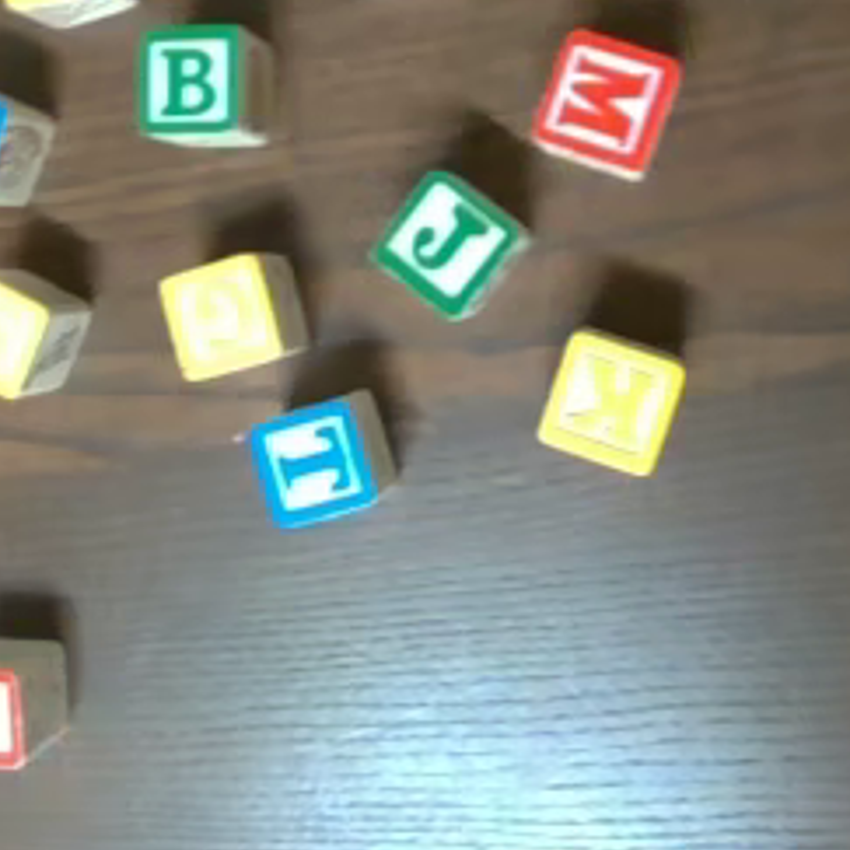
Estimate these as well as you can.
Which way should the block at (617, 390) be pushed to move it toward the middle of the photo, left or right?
Left.
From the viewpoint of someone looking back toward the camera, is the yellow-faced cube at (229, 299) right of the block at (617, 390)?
Yes.
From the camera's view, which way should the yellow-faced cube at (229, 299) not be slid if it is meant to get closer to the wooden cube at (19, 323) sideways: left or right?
Right.
